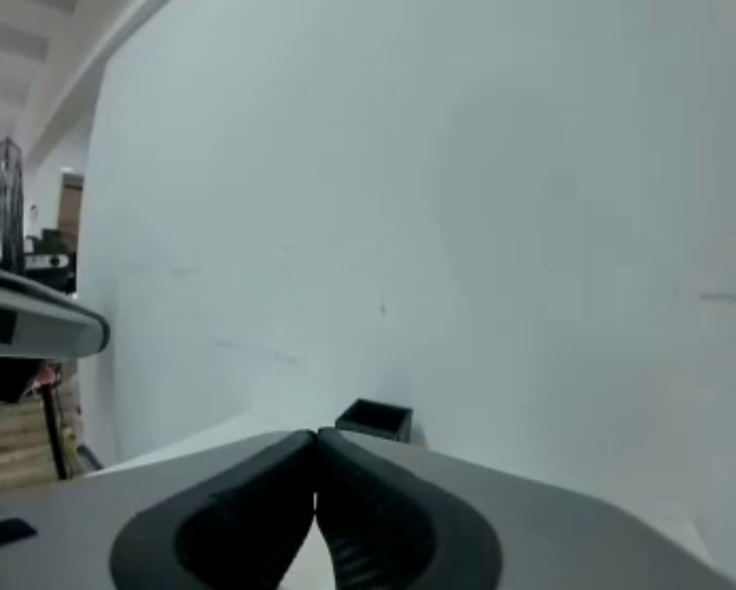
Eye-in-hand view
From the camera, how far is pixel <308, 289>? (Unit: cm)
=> That's 58.9cm.
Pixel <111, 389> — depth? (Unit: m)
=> Its depth is about 1.048m.
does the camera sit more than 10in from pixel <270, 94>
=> Yes
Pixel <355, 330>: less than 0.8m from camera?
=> Yes
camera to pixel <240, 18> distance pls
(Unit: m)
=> Roughly 0.665m.
